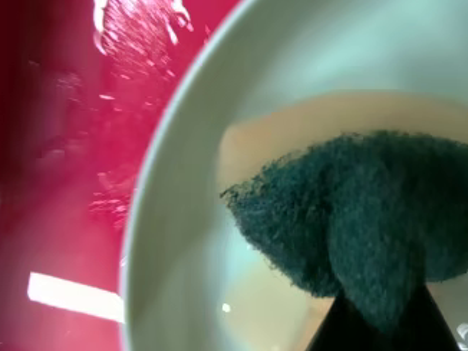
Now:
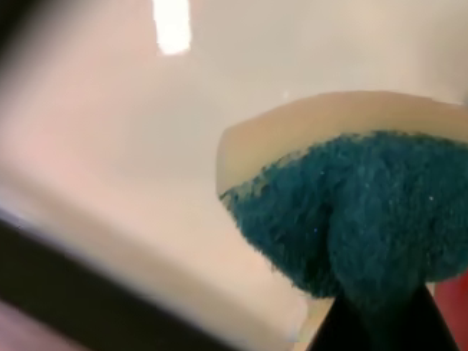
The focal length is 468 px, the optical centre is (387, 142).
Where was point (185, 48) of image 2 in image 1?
out of view
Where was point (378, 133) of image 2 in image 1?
moved
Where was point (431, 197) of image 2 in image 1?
moved
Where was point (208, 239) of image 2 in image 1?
out of view
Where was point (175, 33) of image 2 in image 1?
out of view
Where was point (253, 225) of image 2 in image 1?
on the gripper
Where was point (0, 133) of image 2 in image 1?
out of view
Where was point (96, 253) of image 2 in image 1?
out of view
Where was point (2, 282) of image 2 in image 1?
out of view
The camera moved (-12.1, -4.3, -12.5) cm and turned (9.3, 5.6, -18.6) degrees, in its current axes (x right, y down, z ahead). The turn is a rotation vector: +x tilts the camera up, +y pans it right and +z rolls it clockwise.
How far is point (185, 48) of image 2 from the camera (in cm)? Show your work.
In image 1: out of view, so can't triangulate
Depth ≈ 19.5 cm
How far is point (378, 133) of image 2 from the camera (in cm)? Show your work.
In image 1: it moved, so can't triangulate
Depth ≈ 8.1 cm
